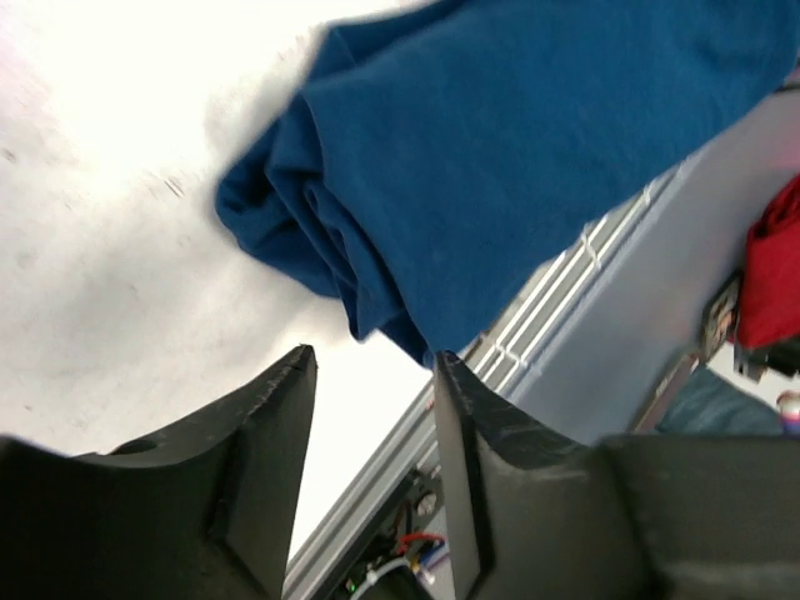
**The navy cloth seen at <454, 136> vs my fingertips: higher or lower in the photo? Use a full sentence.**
In the photo, the navy cloth seen at <454, 136> appears higher than the fingertips.

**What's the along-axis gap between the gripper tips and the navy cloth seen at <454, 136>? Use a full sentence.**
Looking down the gripper's axis, the fingertips are behind the navy cloth seen at <454, 136> by 6.7 centimetres.

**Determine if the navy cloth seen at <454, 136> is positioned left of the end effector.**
No.

